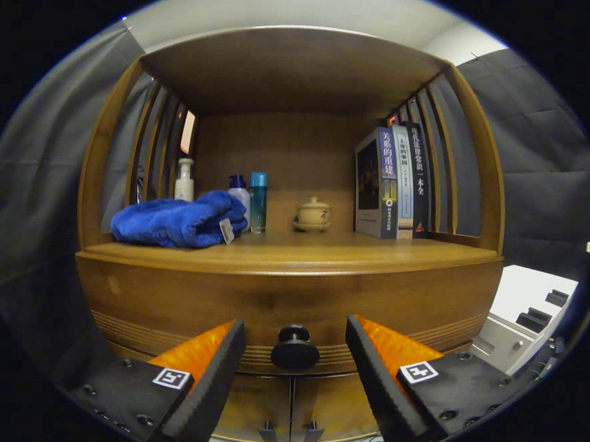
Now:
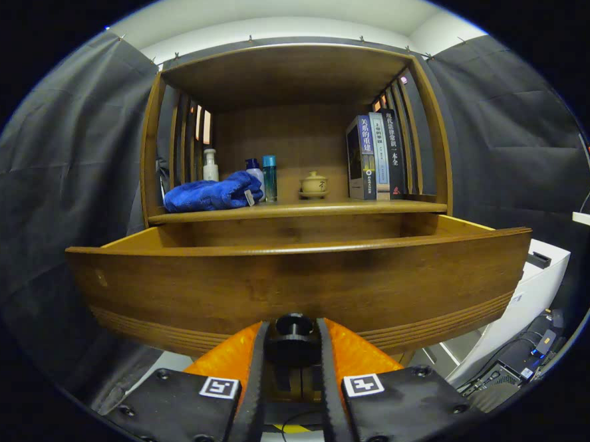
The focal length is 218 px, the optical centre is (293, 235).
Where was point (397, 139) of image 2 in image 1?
[424, 161]
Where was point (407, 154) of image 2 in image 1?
[436, 181]
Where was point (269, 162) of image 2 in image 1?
[259, 181]
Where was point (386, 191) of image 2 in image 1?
[409, 228]
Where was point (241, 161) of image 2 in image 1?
[225, 178]
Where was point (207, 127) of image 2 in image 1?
[188, 131]
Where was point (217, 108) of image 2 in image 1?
[203, 109]
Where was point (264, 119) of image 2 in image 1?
[258, 128]
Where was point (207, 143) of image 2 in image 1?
[185, 151]
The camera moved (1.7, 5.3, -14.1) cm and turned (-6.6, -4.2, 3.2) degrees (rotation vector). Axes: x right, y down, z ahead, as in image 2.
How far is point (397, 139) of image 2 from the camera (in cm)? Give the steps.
In image 1: (424, 161)
Lens distortion: too large to triangulate
Depth by eye ≈ 46.3 cm
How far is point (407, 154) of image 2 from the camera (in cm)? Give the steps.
In image 1: (436, 181)
Lens distortion: too large to triangulate
Depth by eye ≈ 44.7 cm
